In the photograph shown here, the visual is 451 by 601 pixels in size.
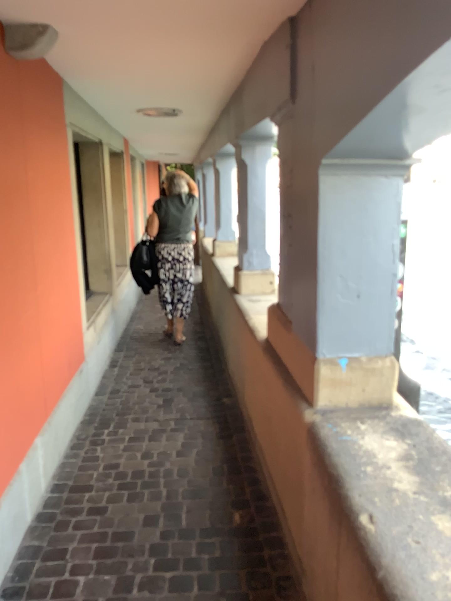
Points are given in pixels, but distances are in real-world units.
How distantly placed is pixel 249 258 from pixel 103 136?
175 cm

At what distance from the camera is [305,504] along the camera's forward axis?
1.71 m

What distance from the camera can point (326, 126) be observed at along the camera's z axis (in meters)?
1.49

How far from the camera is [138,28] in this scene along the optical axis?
2.13 metres

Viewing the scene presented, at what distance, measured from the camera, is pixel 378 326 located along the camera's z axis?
5.79 feet

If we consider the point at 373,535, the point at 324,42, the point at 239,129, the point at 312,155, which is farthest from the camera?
the point at 239,129

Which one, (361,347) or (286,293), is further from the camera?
(286,293)

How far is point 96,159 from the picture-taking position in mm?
4512

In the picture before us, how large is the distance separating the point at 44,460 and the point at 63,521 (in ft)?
1.23

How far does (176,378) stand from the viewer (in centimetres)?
392

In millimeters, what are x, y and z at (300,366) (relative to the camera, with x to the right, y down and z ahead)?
(293, 278, 1912)

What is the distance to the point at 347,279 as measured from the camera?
5.58 ft

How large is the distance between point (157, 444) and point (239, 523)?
0.83 metres

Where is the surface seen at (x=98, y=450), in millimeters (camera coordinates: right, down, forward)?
(-704, 877, 2779)

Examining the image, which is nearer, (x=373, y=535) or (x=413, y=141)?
(x=373, y=535)

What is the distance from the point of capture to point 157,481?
8.22ft

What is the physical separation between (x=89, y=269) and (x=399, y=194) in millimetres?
3285

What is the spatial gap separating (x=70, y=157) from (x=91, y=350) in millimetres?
1347

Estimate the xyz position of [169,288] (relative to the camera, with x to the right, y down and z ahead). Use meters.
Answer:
(-0.52, -0.05, 4.67)

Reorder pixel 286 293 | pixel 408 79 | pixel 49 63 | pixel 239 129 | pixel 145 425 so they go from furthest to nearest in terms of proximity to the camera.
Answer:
pixel 239 129, pixel 145 425, pixel 49 63, pixel 286 293, pixel 408 79

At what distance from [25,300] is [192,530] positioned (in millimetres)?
1256

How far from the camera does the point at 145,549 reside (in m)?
2.03

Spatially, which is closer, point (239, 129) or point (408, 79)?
point (408, 79)
